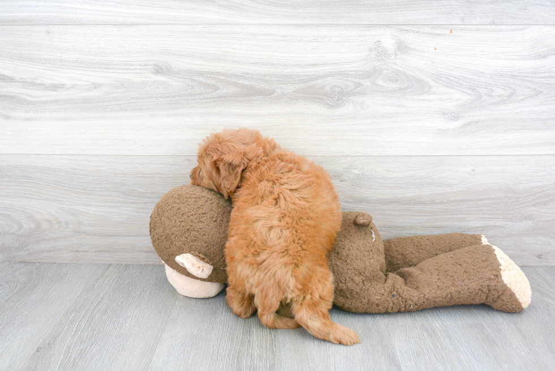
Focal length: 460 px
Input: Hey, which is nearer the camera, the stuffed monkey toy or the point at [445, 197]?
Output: The stuffed monkey toy
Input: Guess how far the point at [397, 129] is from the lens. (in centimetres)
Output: Around 88.6 cm
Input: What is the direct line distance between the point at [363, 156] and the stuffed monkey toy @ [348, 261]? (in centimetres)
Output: Around 22.5 cm
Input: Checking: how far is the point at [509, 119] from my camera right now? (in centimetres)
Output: Around 88.1 cm
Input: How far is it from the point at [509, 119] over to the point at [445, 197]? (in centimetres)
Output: Around 18.9 cm
